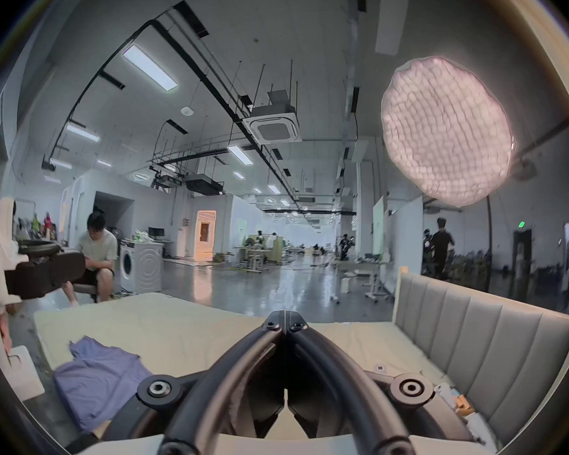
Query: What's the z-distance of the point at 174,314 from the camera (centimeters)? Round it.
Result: It's 97 centimeters away.
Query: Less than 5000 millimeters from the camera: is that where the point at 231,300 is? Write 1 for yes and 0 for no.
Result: 1
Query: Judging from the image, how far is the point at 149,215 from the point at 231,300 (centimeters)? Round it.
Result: Around 623 centimeters, point to point.
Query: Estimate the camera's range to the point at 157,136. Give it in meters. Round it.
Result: I'd say 5.97 meters.
